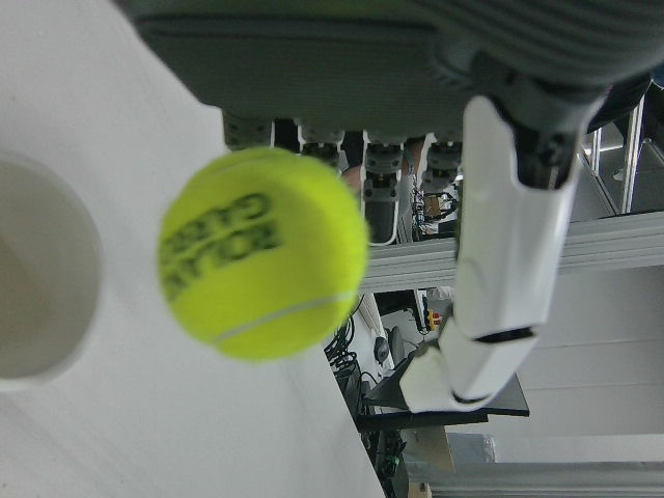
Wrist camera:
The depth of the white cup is 235 mm.
